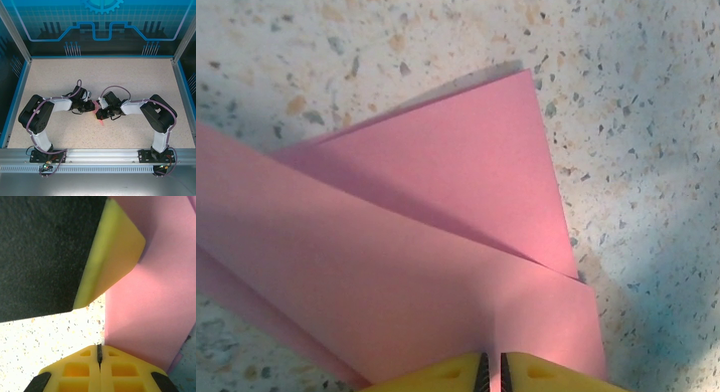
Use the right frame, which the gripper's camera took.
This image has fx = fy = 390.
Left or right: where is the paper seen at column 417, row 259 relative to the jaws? left
